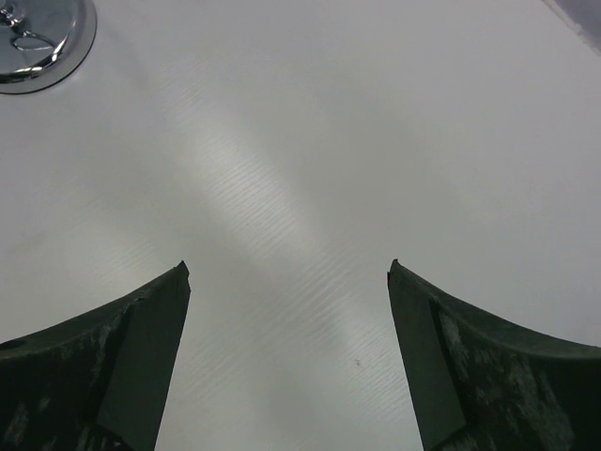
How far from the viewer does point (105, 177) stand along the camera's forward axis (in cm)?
35.2

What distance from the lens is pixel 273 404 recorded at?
0.309 metres

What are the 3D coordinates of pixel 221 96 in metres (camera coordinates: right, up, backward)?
(-0.082, 0.131, -0.368)

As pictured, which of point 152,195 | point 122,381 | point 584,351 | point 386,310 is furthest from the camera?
point 152,195

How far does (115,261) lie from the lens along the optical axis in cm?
33.5

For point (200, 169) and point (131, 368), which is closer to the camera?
point (131, 368)

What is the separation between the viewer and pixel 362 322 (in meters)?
0.322

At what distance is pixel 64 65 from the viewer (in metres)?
0.375

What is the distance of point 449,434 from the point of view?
0.088 meters

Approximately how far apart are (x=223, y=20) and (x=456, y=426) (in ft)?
1.373

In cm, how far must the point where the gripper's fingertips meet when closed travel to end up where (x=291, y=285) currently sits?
18.3

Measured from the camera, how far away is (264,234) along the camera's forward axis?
0.339m

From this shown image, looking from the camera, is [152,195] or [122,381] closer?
[122,381]

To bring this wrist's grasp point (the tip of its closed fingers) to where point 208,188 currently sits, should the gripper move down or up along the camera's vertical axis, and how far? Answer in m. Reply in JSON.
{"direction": "up", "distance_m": 0.057}

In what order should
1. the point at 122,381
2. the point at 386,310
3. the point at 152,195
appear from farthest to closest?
the point at 152,195
the point at 386,310
the point at 122,381

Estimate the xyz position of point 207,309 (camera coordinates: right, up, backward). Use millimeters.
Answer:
(-85, -72, -325)

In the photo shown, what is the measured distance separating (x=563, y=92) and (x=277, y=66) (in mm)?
289

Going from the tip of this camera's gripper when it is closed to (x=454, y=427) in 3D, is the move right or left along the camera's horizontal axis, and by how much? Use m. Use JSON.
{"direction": "right", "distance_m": 0.041}

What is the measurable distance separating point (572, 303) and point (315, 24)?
0.364 m

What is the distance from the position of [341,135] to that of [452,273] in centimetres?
16.5

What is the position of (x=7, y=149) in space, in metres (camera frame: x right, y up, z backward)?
(-0.291, 0.076, -0.358)

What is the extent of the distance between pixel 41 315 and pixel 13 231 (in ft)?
0.279

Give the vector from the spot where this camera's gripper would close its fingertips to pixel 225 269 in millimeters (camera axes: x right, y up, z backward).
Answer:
(-64, -18, -183)

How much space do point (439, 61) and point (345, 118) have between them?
117mm

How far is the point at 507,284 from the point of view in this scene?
327mm

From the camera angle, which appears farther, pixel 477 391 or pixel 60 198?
pixel 60 198

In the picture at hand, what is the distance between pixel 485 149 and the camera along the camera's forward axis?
0.353 m
